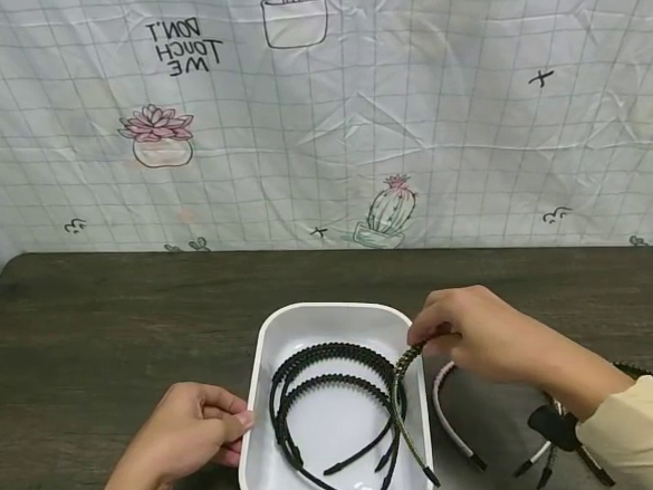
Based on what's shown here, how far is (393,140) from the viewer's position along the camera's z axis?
0.619m

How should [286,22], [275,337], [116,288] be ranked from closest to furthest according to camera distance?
1. [286,22]
2. [275,337]
3. [116,288]

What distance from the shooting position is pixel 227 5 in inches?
19.33

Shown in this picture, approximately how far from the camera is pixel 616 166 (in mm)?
637

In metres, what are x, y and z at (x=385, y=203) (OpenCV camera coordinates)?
(0.074, -0.057, 0.674)

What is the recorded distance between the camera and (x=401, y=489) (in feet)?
1.595

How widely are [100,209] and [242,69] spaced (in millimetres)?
283

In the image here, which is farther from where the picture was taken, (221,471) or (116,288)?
(116,288)

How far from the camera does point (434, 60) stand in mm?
549

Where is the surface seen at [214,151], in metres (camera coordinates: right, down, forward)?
(-0.128, -0.118, 0.618)

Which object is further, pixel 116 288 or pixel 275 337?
pixel 116 288

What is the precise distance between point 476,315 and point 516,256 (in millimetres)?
342

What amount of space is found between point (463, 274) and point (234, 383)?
0.320 m

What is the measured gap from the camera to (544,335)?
388mm

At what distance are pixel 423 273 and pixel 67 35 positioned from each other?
47.8cm

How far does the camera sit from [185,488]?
0.507m

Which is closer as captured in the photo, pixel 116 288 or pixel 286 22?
pixel 286 22

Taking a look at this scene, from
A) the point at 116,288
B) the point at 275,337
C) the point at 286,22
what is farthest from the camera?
the point at 116,288

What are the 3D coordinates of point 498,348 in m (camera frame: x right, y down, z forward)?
(0.125, 0.084, 0.390)

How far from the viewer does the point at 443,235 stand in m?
0.713

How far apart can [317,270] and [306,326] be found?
0.132m

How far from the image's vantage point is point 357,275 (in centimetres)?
67.7

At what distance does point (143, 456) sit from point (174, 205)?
367mm
